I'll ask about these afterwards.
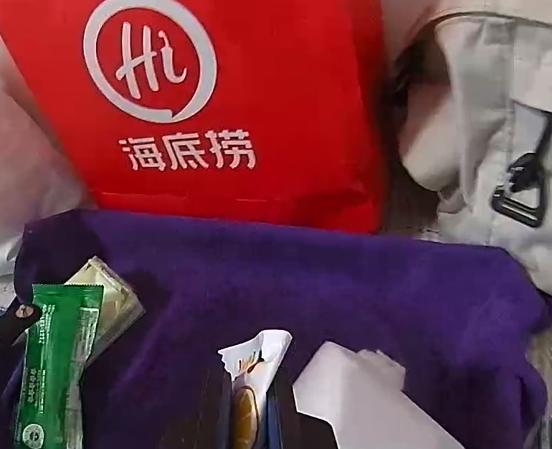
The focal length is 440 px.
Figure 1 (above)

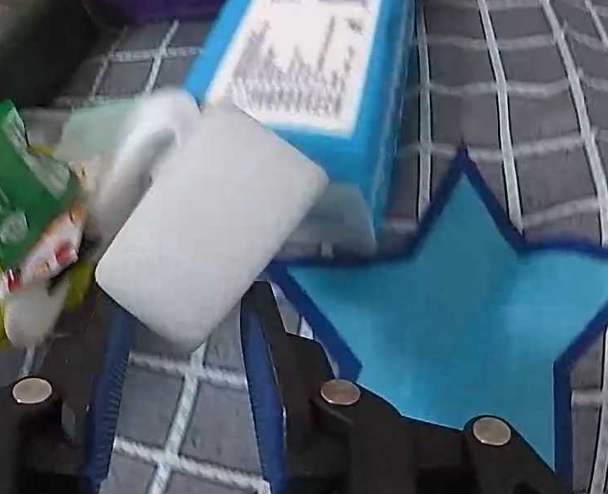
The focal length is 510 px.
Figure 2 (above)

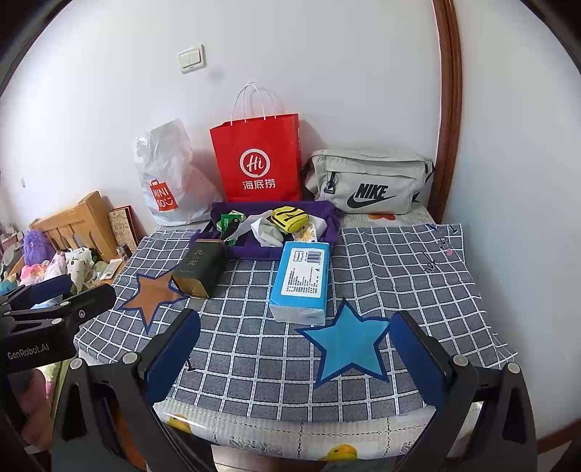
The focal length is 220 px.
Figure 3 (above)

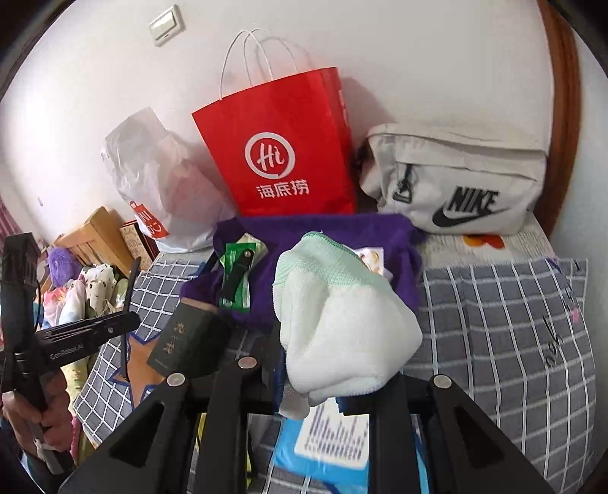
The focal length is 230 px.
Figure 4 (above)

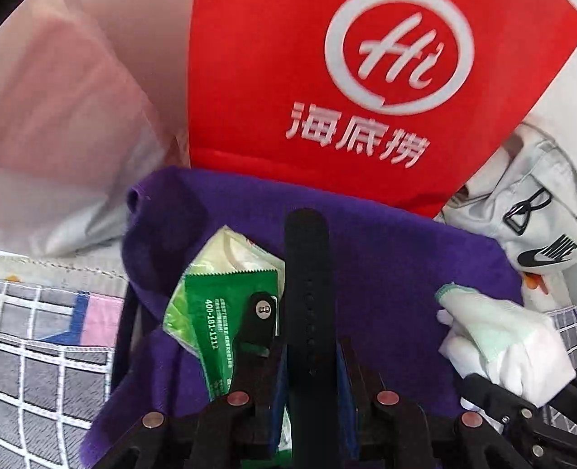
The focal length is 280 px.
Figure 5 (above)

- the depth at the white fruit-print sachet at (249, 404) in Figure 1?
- 10.5 cm
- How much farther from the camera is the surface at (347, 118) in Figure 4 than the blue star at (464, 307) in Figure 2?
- 16.6 cm
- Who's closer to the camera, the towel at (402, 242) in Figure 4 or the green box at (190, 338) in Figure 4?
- The green box
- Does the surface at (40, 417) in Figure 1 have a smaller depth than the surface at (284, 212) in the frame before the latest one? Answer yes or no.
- Yes
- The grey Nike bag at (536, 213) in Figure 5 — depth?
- 21.1 cm
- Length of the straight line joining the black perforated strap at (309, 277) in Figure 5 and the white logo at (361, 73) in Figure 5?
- 11.5 cm
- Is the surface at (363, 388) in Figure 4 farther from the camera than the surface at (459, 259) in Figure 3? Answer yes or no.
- No
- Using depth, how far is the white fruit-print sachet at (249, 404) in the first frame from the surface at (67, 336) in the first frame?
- 19.5 cm
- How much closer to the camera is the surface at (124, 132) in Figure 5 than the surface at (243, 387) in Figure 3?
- 14.0 cm
